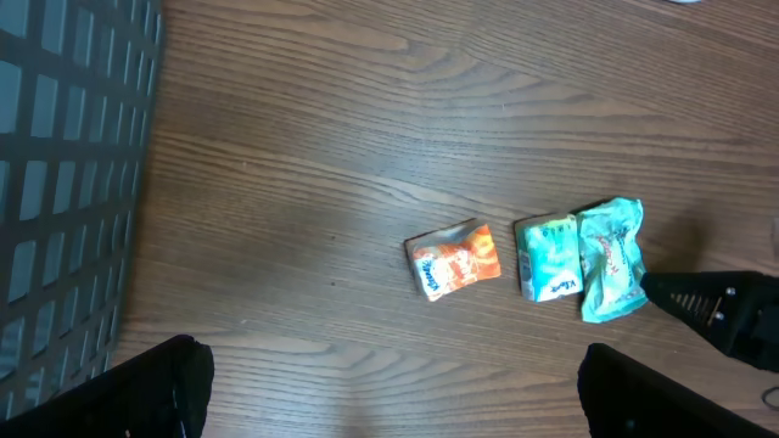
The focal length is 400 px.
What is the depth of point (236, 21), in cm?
32.3
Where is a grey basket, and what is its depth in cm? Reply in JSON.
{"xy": [79, 44], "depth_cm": 18.5}
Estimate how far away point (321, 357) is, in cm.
36.9
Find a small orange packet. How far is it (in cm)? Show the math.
Location: (453, 253)
Endpoints: (413, 273), (495, 245)
Size in pixels = √((495 - 413)² + (273 - 245)²) = 87 px
True size ≈ 7.6 cm
Depth = focal length · true size / size in pixels = 400 · 7.6 / 87 = 34.9 cm
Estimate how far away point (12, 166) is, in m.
0.154
